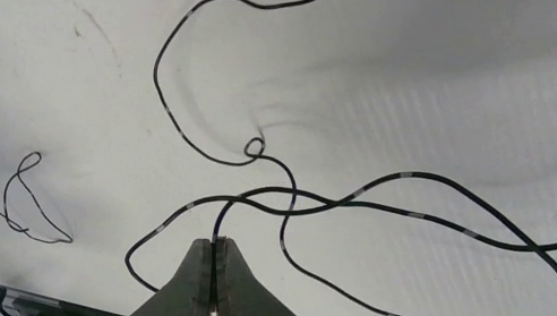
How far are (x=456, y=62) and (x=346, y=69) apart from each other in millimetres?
37

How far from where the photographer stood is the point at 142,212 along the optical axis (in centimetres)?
30.6

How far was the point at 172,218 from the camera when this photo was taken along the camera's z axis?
291 mm

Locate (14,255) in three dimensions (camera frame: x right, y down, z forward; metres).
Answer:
(-0.287, 0.104, 0.488)

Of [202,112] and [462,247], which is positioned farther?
[202,112]

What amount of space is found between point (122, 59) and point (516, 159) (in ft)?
0.56

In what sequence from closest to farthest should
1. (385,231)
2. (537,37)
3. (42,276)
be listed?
(537,37)
(385,231)
(42,276)

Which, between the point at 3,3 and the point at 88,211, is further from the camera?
the point at 88,211

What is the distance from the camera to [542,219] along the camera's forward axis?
0.18m

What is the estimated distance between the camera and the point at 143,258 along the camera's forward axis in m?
0.34

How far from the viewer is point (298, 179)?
8.79 inches

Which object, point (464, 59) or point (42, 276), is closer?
point (464, 59)

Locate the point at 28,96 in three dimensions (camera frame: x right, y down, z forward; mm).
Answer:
(-158, -39, 291)

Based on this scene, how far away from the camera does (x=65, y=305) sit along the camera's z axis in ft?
1.66

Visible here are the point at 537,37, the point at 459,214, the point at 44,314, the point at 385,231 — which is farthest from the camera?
the point at 44,314

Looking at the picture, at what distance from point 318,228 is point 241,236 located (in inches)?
2.03

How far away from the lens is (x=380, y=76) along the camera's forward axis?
0.576ft

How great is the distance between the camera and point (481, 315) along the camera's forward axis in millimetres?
218

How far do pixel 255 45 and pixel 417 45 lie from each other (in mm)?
61

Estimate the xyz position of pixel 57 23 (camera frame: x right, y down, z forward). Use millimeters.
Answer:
(-113, -69, 237)

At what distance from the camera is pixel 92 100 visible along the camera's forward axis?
0.858ft

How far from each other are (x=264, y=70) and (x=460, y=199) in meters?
0.09
